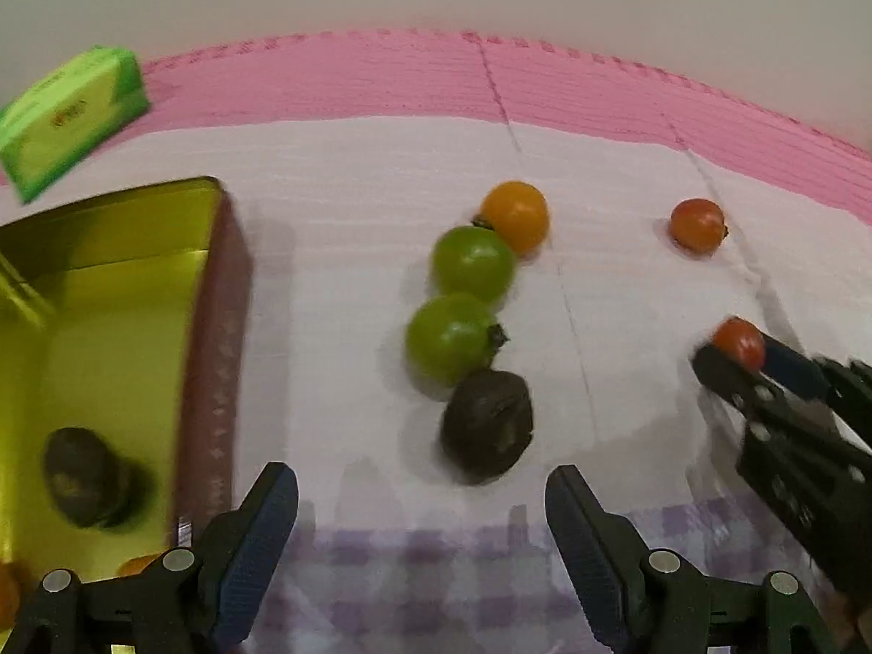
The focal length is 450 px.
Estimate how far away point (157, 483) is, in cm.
15.1
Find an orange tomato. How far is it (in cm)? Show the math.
Position in the image: (512, 210)
Edge pixels: (488, 193), (545, 235)
Span in pixels = √((545 − 488)² + (235 − 193)²) = 71 px
Physical span ≈ 3.2 cm
Depth = focal length × physical span ÷ span in pixels = 450 × 3.2 ÷ 71 = 20.3 cm
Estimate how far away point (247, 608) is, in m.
0.07
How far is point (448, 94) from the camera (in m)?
0.28
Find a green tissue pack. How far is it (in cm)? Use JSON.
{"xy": [66, 115], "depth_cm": 21.7}
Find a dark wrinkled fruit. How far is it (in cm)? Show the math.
Position in the image: (488, 421)
Edge pixels: (486, 369), (486, 478)
Span in pixels = 478 − 369 = 109 px
Physical span ≈ 3.7 cm
Depth = focal length × physical span ÷ span in pixels = 450 × 3.7 ÷ 109 = 15.3 cm
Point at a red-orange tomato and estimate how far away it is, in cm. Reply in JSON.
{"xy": [735, 335], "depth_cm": 16.8}
